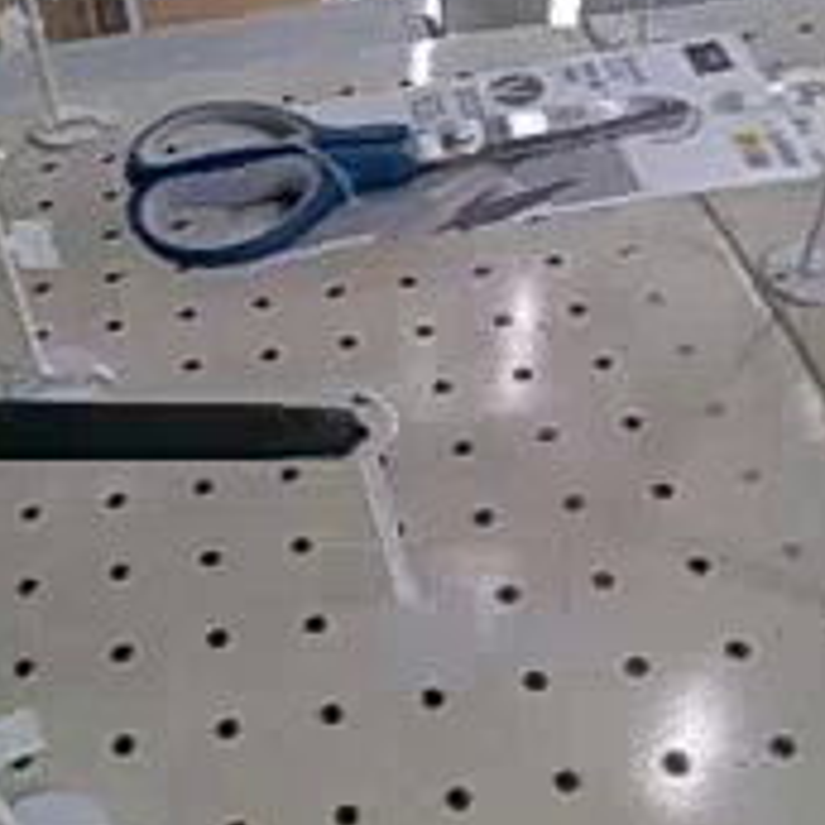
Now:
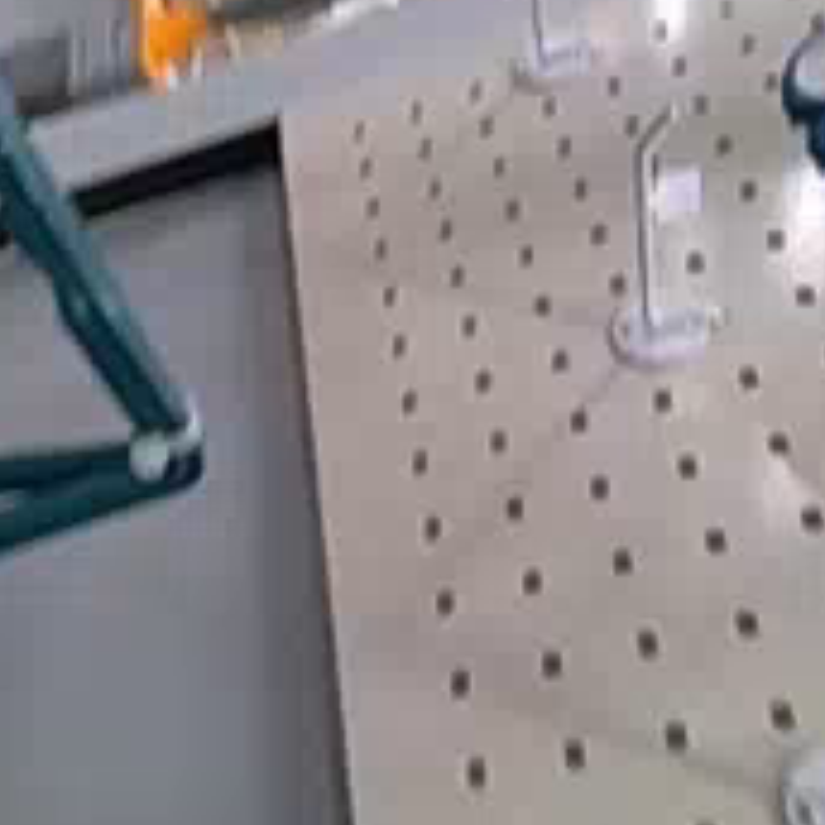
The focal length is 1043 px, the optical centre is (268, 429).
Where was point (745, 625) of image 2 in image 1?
[22, 670]
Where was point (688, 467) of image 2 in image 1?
[30, 514]
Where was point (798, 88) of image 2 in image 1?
[139, 160]
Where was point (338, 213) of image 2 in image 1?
out of view
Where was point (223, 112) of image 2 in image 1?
out of view
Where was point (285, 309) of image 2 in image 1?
out of view
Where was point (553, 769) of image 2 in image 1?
out of view
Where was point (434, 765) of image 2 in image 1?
out of view
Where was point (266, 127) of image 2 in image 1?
out of view
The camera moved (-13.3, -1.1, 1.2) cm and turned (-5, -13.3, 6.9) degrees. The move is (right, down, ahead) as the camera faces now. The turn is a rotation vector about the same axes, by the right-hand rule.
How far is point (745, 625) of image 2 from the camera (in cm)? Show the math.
Match in image 1: (22, 670)
Lens distortion: small
Without the rotation = (22, 670) rotated by (5, 13.3, -6.9) degrees = (294, 583)
Parallax in x = 294 - 745 = -451 px
Pixels from centre = 294 - 268 = 26 px
Depth = (focal length * move right - pixels from centre * move ahead) / parallax = (1043 * (-13.3) - 26 * 1.2) / (-451) = (-13871.9 - 31.2) / (-451) = -13903.1 / (-451) = 30.8 cm
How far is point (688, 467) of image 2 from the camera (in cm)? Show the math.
Match in image 1: (30, 514)
Lens distortion: small
Without the rotation = (30, 514) rotated by (5, 13.3, -6.9) degrees = (282, 434)
Parallax in x = 282 - 688 = -406 px
Pixels from centre = 282 - 268 = 14 px
Depth = (focal length * move right - pixels from centre * move ahead) / parallax = (1043 * (-13.3) - 14 * 1.2) / (-406) = (-13871.9 - 16.8) / (-406) = -13888.7 / (-406) = 34.2 cm
